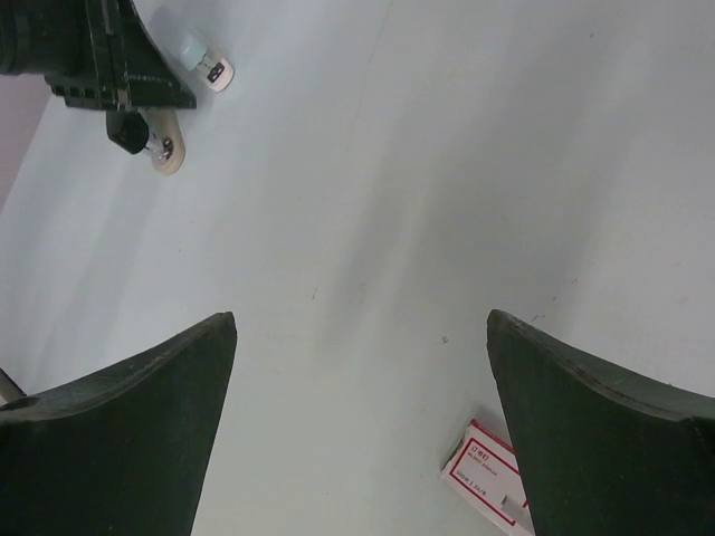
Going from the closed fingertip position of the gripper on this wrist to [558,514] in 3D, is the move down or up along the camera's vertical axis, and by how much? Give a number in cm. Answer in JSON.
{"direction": "down", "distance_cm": 3.7}

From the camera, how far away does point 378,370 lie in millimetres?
296

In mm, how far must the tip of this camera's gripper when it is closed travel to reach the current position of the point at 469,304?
145

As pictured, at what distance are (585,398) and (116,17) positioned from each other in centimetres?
36.1

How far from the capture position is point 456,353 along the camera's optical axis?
275mm

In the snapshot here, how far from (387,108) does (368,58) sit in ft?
0.164

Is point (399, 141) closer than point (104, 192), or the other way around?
point (399, 141)

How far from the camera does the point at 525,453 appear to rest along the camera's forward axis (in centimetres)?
11.4

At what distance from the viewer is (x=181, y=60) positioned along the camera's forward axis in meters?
0.409

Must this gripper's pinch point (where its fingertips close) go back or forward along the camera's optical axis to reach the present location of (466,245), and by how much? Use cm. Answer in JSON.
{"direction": "forward", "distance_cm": 13.5}

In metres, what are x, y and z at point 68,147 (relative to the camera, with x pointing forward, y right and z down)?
(0.504, -0.343, -0.144)

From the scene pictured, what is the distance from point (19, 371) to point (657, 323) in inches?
23.39

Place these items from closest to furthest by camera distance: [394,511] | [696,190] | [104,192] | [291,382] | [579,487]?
[579,487] → [696,190] → [394,511] → [291,382] → [104,192]

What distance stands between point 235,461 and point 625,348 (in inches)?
10.98

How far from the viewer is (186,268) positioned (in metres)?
0.388

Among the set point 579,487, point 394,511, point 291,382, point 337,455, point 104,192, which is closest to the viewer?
point 579,487

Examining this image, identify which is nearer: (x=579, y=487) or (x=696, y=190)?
(x=579, y=487)

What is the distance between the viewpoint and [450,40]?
0.314 m

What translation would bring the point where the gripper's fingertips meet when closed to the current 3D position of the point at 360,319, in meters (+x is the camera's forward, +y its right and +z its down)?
(0.158, 0.000, 0.017)

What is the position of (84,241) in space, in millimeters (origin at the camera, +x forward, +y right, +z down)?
(460, -296, -31)

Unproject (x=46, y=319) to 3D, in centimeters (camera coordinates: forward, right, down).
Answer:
(46.8, -34.2, 5.3)

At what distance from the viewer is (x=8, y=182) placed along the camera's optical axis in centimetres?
55.4

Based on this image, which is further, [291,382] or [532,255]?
[291,382]

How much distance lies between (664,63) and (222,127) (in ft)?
1.107

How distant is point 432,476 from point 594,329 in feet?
0.428

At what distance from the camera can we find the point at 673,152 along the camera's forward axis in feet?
0.796

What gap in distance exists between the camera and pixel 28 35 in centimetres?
26.4
